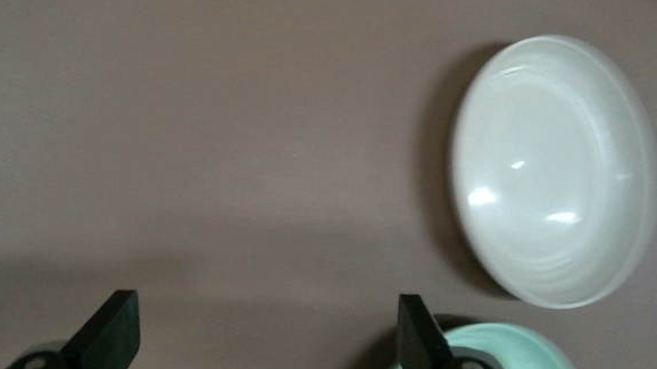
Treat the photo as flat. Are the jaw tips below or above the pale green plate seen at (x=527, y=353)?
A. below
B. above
B.

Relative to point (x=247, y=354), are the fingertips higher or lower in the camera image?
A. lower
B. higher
B.

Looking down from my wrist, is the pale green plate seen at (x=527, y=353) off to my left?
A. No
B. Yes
A.

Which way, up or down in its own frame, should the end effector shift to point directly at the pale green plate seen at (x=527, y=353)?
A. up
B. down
B.

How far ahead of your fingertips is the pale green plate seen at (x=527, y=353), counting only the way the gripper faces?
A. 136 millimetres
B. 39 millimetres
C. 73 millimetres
A.

